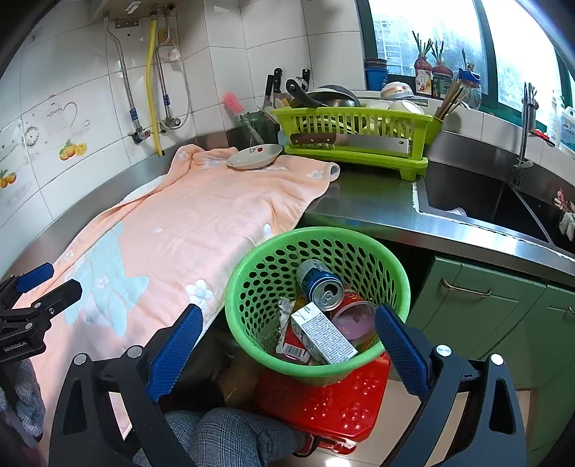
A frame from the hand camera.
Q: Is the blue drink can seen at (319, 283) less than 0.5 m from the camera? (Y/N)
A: Y
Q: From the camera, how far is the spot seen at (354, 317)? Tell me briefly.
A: 0.348 m.
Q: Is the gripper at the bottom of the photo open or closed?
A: Open
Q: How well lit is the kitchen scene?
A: The scene is brightly lit, with daylight coming through the window.
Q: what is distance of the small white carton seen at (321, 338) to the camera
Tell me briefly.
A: Roughly 0.289 m from the viewpoint.
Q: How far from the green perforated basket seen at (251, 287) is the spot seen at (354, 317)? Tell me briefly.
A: Somewhere around 0.184 m.
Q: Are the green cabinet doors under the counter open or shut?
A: The green cabinet doors are shut.
